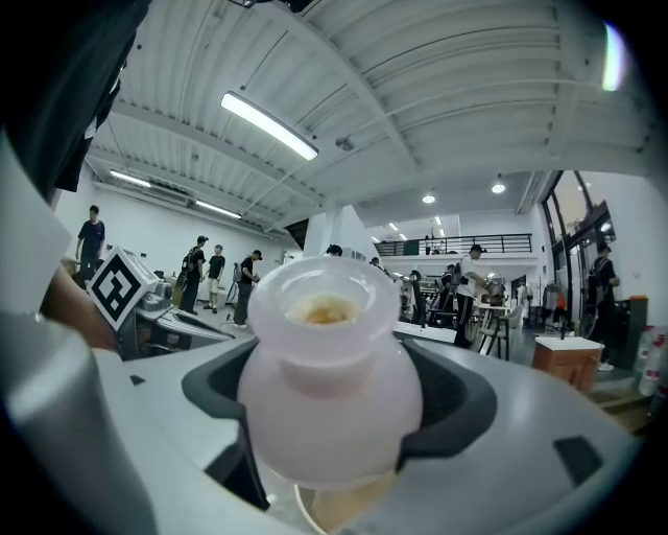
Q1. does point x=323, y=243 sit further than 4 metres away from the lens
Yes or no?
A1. no

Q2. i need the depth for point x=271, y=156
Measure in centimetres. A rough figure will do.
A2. Around 204 centimetres.

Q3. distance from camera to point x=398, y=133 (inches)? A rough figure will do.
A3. Somewhere near 50 inches.

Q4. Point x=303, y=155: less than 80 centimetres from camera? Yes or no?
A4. no

